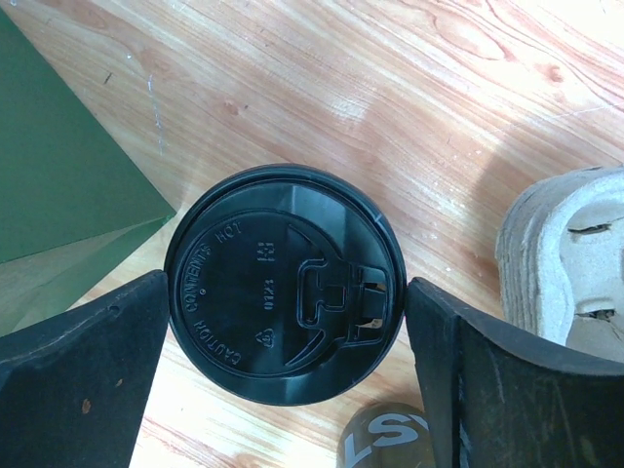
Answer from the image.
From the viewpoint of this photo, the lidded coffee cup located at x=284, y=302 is 14 cm away.
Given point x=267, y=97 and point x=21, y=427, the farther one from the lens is point x=267, y=97.
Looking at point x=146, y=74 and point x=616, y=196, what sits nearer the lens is point x=616, y=196.
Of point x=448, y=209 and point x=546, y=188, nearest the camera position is point x=546, y=188.
